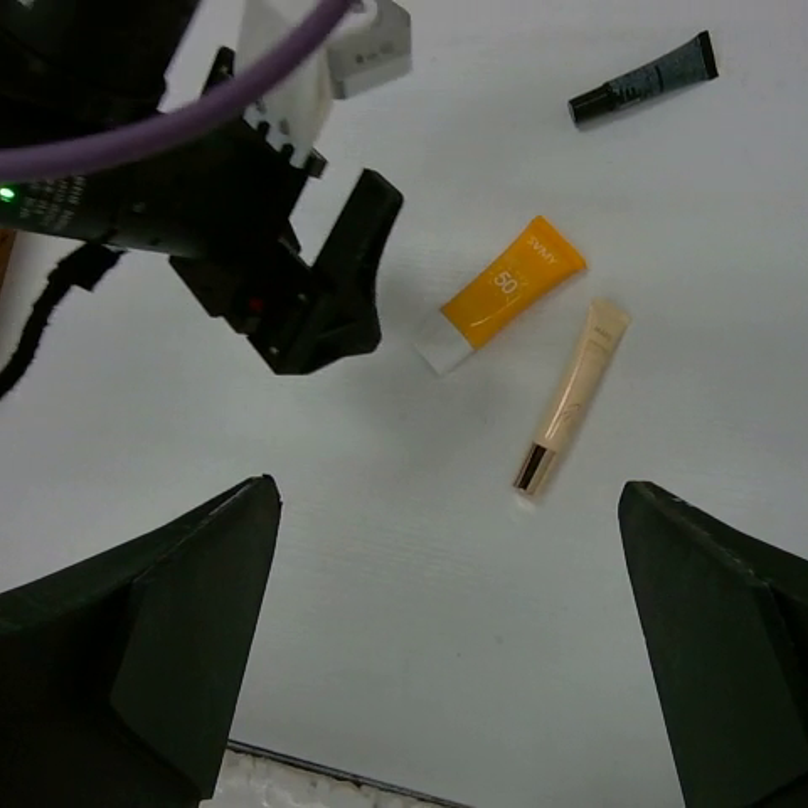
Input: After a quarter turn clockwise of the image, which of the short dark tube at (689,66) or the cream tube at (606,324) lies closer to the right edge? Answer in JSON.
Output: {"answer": "the short dark tube"}
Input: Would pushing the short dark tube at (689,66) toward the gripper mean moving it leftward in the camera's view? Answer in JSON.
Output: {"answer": "yes"}
